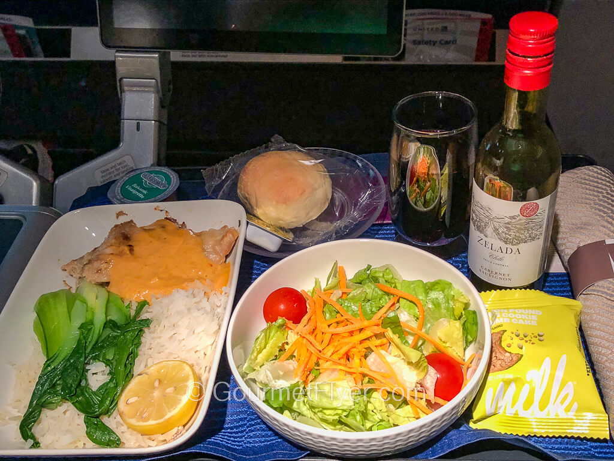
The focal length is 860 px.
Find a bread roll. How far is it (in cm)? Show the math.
Location: (285, 187)
Opposite edges: (239, 182), (331, 192)
Size in the image = sqrt((331 - 239)^2 + (192 - 182)^2) = 93 px
Actual size ≈ 6.6 cm
Distance from the camera = focal length * actual size / size in the image = 860 * 6.6 / 93 = 61.0 cm
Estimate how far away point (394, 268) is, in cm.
55.5
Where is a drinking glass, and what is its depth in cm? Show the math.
Location: (432, 167)
Opposite edges: (427, 245), (437, 92)
Size in the image = sqrt((437 - 427)^2 + (245 - 92)^2) = 153 px
Actual size ≈ 10.3 cm
Distance from the camera = focal length * actual size / size in the image = 860 * 10.3 / 153 = 57.9 cm
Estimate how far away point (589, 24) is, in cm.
71.3
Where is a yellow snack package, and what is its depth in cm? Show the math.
Location: (537, 369)
Opposite edges: (516, 289), (556, 436)
Size in the image = sqrt((556 - 516)^2 + (436 - 289)^2) = 152 px
Actual size ≈ 8.9 cm
Distance from the camera = focal length * actual size / size in the image = 860 * 8.9 / 152 = 50.4 cm
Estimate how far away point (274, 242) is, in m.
0.599
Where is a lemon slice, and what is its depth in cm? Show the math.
Location: (160, 398)
Opposite edges: (124, 421), (195, 374)
Size in the image = sqrt((195 - 124)^2 + (421 - 374)^2) = 85 px
Actual size ≈ 4.9 cm
Distance from the camera = focal length * actual size / size in the image = 860 * 4.9 / 85 = 49.6 cm
